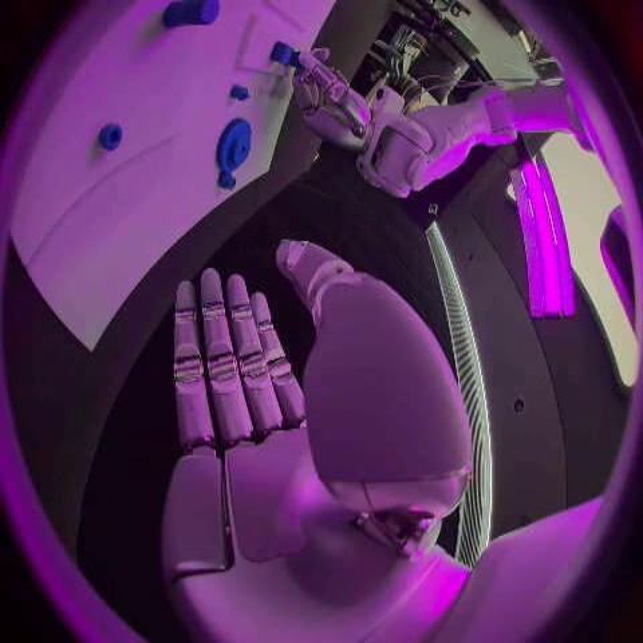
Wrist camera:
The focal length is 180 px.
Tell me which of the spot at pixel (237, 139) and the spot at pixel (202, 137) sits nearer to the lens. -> spot at pixel (202, 137)
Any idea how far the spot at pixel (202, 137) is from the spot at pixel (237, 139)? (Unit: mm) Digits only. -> 50
